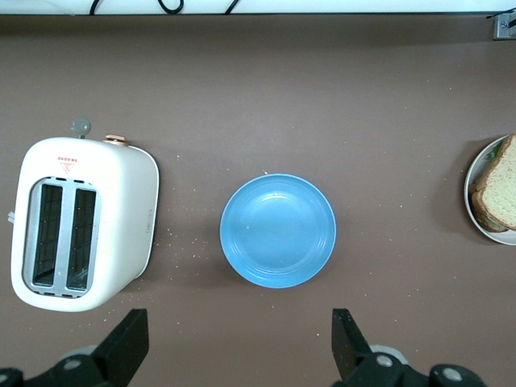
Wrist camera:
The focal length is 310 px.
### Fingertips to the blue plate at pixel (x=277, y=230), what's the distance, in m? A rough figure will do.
0.39

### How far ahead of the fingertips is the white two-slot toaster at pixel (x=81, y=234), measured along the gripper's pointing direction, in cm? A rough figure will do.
24

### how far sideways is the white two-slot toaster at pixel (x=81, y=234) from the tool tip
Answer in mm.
225 to the left

